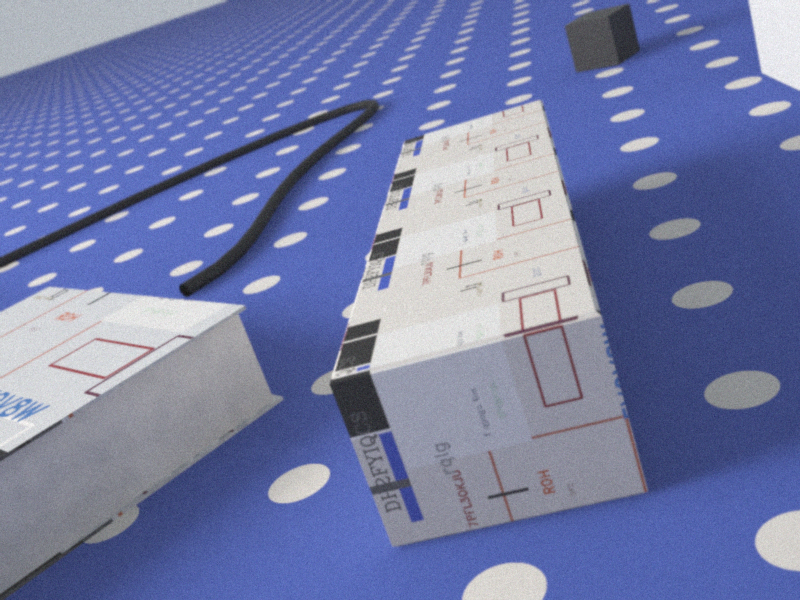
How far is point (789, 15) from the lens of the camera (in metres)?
0.367

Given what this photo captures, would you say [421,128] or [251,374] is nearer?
[251,374]

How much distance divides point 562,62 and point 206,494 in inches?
16.84

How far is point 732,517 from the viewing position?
0.167 metres

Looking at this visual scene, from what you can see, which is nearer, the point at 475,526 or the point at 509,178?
the point at 475,526

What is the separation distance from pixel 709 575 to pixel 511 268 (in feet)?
0.233

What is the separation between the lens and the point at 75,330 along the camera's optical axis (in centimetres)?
28.9

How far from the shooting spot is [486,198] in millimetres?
248

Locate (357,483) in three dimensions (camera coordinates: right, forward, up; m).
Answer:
(-0.009, 0.217, -0.041)

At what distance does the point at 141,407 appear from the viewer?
242mm

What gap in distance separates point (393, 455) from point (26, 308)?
0.197 metres

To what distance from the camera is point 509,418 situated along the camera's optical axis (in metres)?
0.176

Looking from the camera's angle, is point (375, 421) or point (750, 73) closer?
point (375, 421)

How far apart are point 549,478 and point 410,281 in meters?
0.054

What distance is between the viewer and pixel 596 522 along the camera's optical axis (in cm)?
17.8

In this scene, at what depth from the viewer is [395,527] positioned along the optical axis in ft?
0.615

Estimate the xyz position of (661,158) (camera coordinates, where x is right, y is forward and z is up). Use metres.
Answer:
(0.097, 0.359, 0.052)
